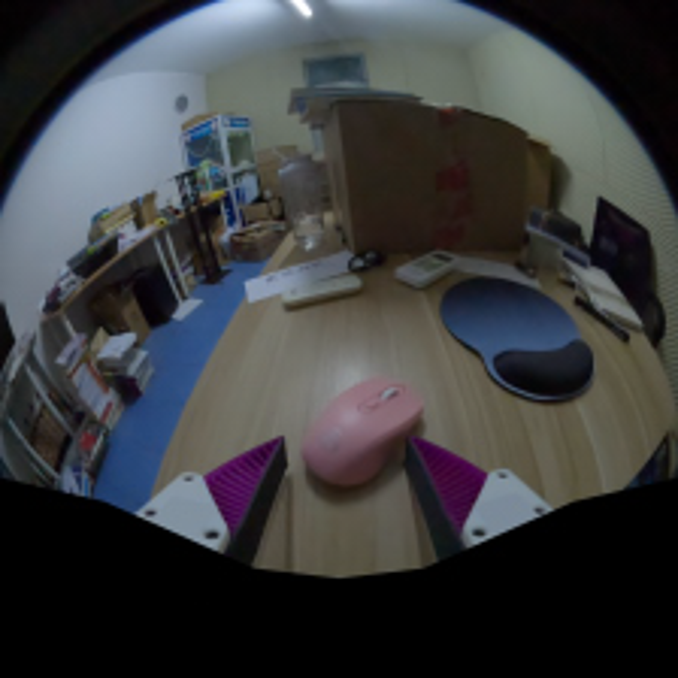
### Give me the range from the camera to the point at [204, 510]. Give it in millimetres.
Around 75mm.

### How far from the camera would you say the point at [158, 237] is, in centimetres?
It's roughly 171.1cm from the lens.

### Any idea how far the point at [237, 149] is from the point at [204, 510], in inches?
Best guess: 148.2in.

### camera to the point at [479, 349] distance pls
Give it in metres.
0.265m, roughly.

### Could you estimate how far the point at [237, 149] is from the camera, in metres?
2.577m from the camera.

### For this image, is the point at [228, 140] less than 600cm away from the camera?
Yes.

